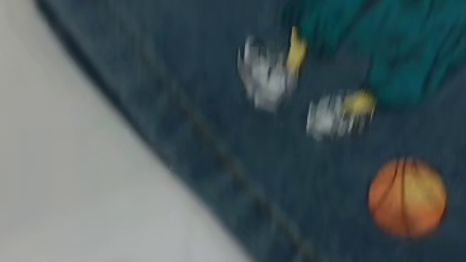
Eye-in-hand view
- The orange ball — how wide is it in reality? I need it in centimeters.
= 2.8
